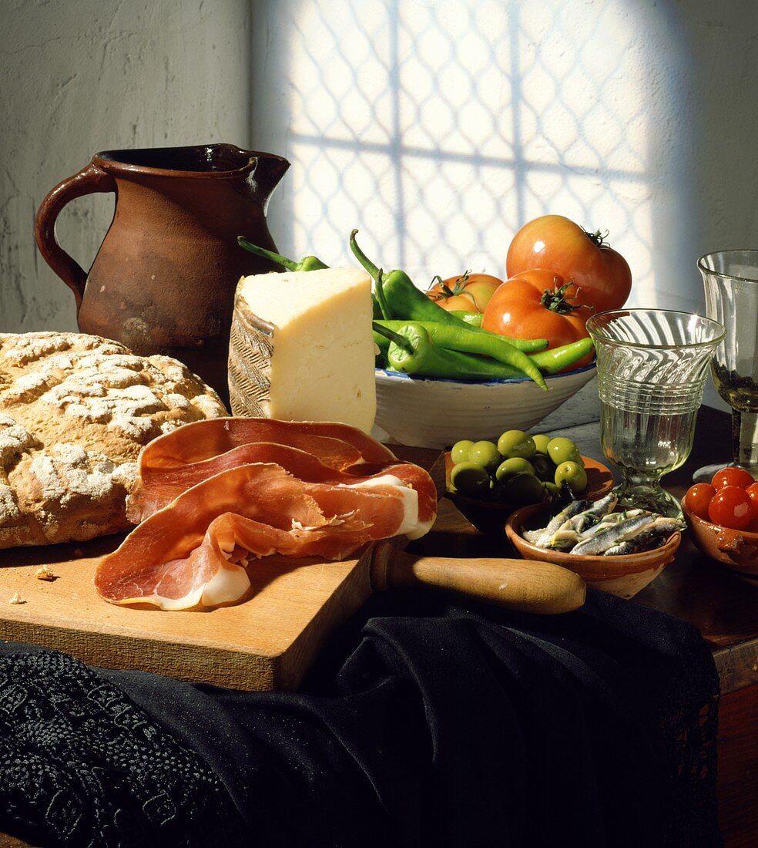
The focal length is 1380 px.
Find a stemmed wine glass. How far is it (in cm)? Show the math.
Position in the image: (649, 396)
Edge pixels: (643, 508), (655, 310)
Size in the image = sqrt((655 - 643)**2 + (508 - 310)**2) = 198 px
Actual size ~ 11.8 cm
Depth = focal length * actual size / size in the image = 1380 * 11.8 / 198 = 82.2 cm
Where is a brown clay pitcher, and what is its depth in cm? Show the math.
Position in the image: (167, 248)
Edge pixels: (126, 345), (212, 144)
Size in the image = sqrt((212 - 126)**2 + (345 - 144)**2) = 219 px
Actual size ~ 14.9 cm
Depth = focal length * actual size / size in the image = 1380 * 14.9 / 219 = 93.9 cm
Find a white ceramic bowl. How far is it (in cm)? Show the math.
Position in the image: (466, 405)
Edge pixels: (376, 414), (593, 376)
Size in the image = sqrt((593 - 376)**2 + (414 - 376)**2) = 220 px
Actual size ~ 14.8 cm
Depth = focal length * actual size / size in the image = 1380 * 14.8 / 220 = 92.8 cm
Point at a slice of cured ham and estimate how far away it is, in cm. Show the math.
Position in the image: (249, 532)
Edge pixels: (95, 575), (430, 481)
Size in the image = sqrt((430 - 95)**2 + (575 - 481)**2) = 348 px
Actual size ~ 18.8 cm
Depth = focal length * actual size / size in the image = 1380 * 18.8 / 348 = 74.6 cm
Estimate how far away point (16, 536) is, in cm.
74.4
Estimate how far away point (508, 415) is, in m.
0.93
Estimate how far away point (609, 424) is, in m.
0.83
